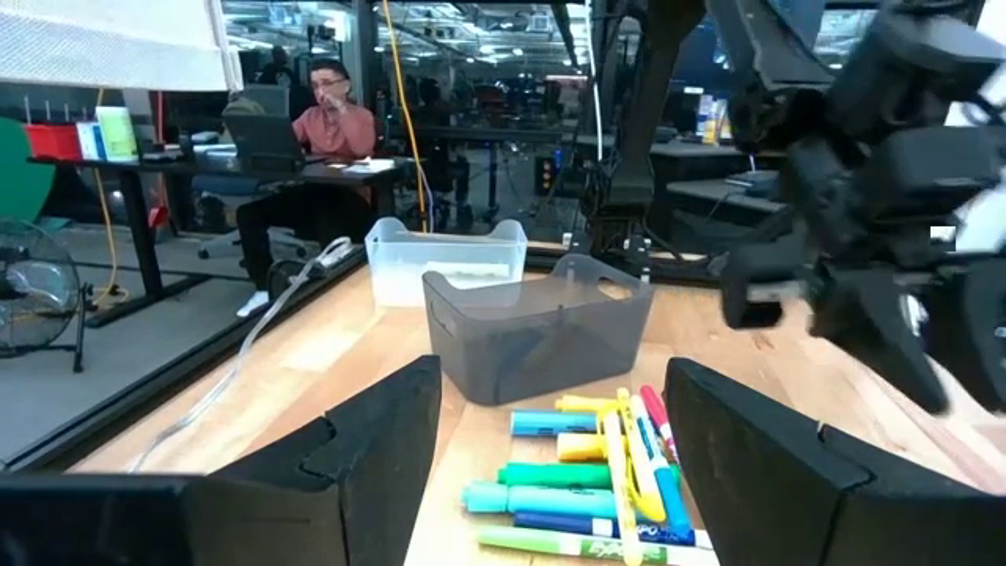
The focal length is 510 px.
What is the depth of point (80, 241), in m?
3.462
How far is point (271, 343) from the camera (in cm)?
51.5
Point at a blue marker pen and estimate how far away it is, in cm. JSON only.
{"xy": [491, 497], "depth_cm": 31.4}
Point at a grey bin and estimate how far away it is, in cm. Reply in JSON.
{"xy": [536, 337], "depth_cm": 41.8}
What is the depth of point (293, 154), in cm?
224.0
